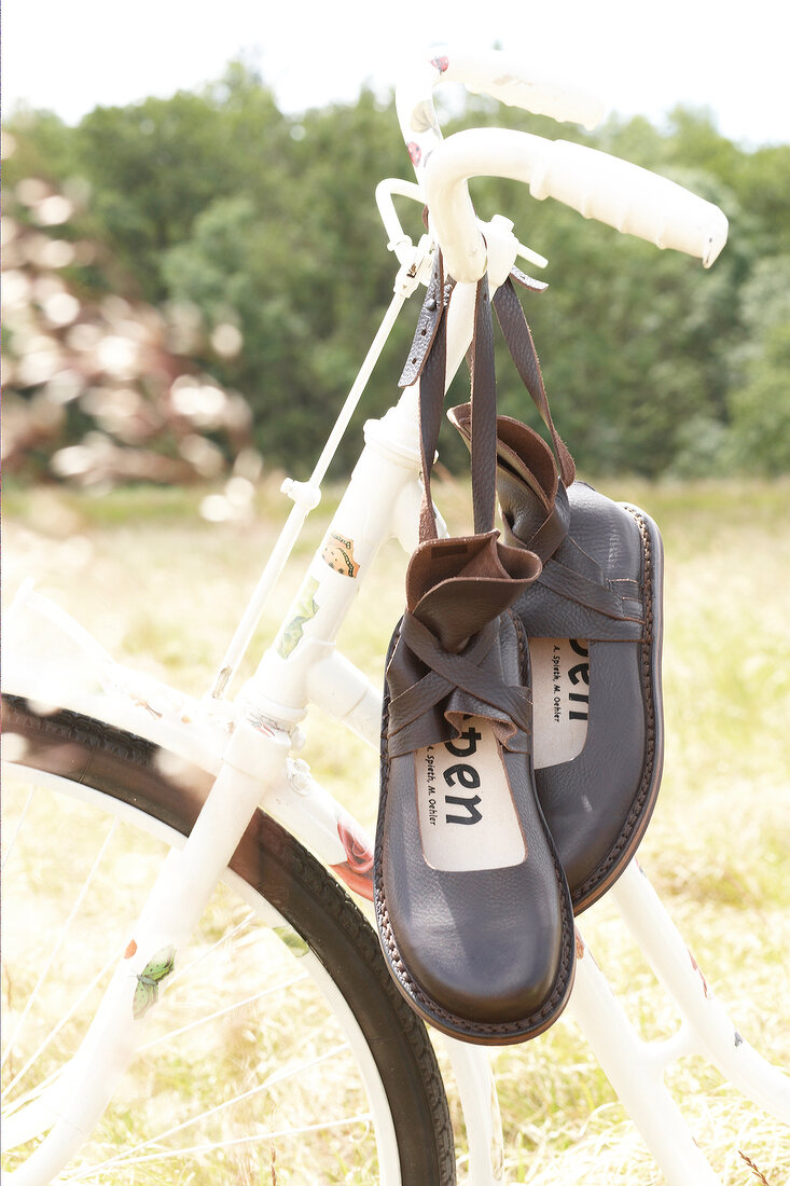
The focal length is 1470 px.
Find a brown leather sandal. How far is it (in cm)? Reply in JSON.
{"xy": [469, 767], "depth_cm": 84.6}
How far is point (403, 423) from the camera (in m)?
0.89
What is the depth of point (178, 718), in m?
0.94
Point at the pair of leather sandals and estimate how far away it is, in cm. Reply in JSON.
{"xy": [510, 706], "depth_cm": 82.2}
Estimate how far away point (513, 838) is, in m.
0.82
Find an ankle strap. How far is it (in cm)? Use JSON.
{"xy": [435, 396], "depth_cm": 80.9}
